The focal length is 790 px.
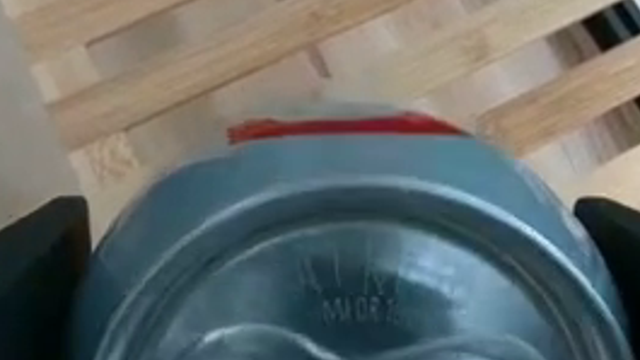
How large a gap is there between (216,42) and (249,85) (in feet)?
0.050

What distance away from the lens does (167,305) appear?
7.4cm

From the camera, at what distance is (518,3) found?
0.744ft

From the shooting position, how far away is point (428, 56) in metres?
0.220

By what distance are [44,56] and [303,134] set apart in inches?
5.82

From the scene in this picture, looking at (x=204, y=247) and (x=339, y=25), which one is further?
(x=339, y=25)

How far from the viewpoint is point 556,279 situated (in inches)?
2.97

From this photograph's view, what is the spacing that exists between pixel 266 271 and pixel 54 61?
155 millimetres

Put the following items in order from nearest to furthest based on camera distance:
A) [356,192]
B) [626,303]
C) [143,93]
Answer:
[356,192]
[626,303]
[143,93]

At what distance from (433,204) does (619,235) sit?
0.114ft

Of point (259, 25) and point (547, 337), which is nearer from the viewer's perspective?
point (547, 337)

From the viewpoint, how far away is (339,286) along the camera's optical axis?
0.074 m

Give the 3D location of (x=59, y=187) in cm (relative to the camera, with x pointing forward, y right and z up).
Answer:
(36.6, -12.2, -0.3)

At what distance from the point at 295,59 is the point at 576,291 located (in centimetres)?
15.4

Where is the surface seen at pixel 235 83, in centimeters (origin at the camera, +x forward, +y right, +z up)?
(21.3, -2.3, 2.7)

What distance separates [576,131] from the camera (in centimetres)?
24.2

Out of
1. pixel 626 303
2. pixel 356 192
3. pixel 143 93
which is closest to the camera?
pixel 356 192

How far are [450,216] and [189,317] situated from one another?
1.03 inches

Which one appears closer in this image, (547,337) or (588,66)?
(547,337)

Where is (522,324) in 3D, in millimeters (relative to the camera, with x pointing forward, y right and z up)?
(76, 19, -13)

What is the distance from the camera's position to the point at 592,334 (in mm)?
77

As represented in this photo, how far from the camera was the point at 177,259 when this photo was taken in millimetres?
74

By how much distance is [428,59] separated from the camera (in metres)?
0.220
